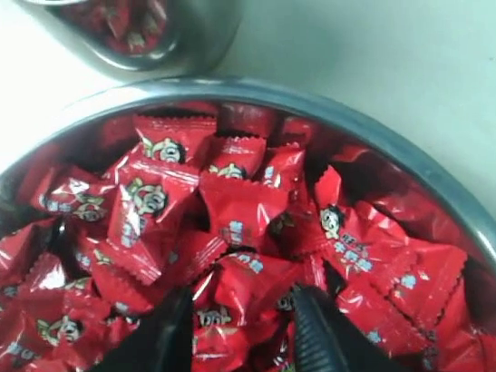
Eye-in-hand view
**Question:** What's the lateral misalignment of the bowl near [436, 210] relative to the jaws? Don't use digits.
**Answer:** six centimetres to the right

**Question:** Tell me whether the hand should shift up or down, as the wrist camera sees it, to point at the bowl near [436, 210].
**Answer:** up

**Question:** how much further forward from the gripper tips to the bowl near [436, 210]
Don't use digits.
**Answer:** three centimetres

